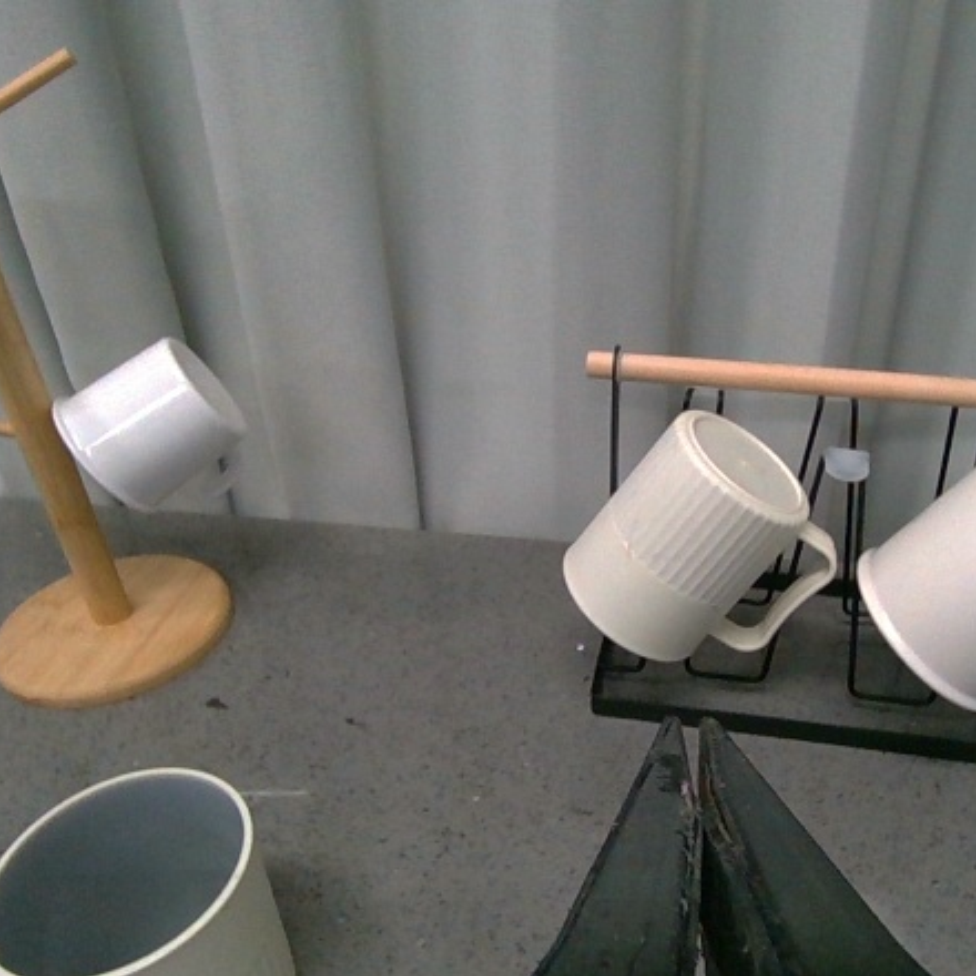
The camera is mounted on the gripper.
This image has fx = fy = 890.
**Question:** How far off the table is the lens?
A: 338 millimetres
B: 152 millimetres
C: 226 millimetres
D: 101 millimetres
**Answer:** A

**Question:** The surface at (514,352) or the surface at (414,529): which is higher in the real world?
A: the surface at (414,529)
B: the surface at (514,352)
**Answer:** B

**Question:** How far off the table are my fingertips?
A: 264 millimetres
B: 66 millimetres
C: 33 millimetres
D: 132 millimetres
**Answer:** A

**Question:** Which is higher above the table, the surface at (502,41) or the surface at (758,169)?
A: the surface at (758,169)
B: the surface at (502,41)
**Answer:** B

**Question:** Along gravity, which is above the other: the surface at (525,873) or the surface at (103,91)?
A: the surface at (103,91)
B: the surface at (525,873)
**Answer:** A

